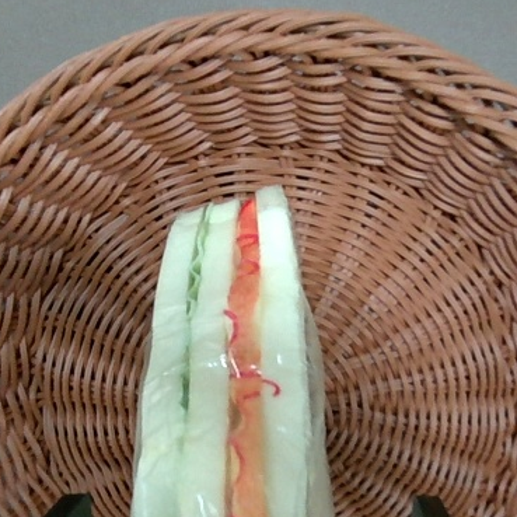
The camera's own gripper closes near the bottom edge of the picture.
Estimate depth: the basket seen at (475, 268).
Depth: 23.3 cm.
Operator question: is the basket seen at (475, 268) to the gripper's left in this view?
no
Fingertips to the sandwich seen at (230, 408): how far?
3.2 cm away.
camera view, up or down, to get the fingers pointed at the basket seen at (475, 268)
Up in the wrist-cam view.
